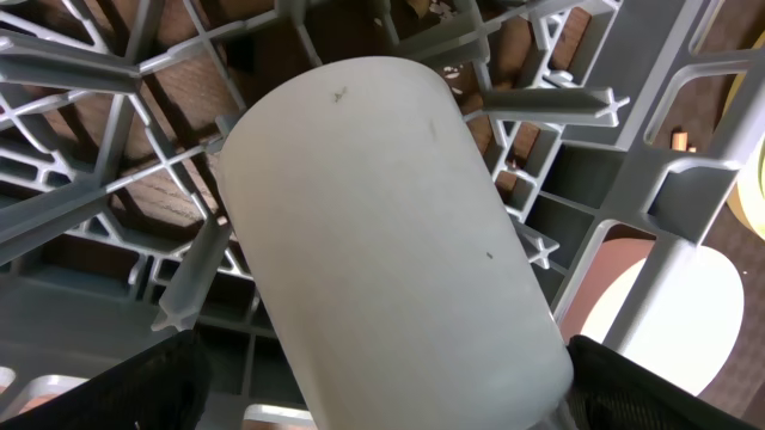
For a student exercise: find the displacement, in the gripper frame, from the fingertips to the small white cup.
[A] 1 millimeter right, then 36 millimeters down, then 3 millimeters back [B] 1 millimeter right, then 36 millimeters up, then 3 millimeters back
B
